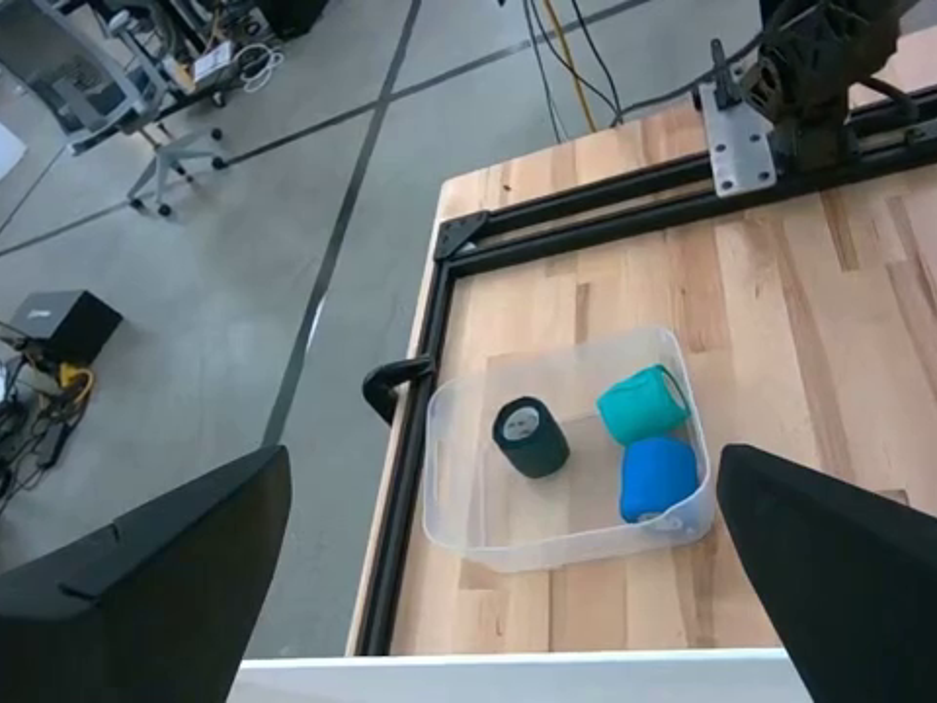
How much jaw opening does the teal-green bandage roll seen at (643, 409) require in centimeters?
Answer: Close to 5.9 centimetres.
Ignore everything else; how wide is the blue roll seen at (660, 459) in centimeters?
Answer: I'd estimate 5.0 centimetres.
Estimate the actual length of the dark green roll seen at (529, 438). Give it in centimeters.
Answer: 6.4 centimetres end to end.
